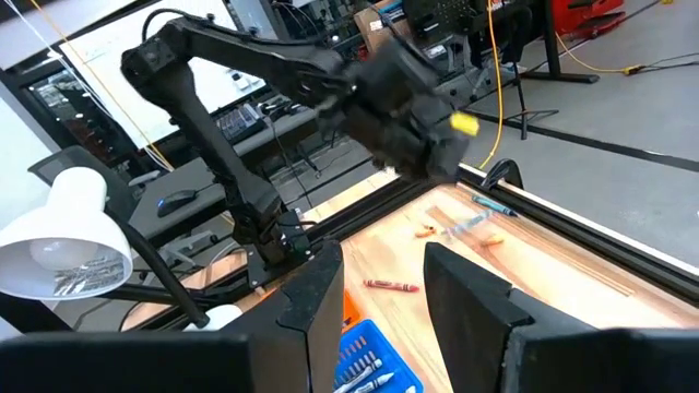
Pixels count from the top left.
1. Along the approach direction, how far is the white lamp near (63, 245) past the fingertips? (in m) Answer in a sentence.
For the fingertips to be even with the white lamp near (63, 245), the arm must advance 0.247 meters.
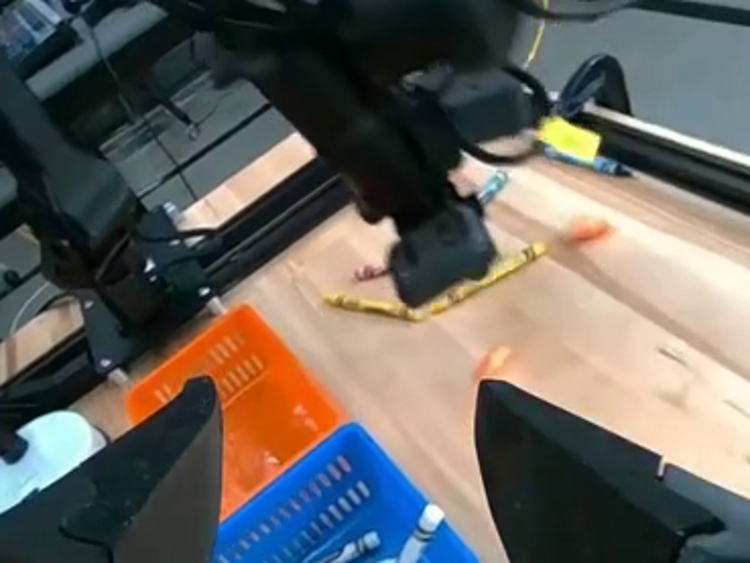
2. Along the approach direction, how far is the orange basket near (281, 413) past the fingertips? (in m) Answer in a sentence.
For the fingertips to be even with the orange basket near (281, 413), the arm must advance 0.313 meters.
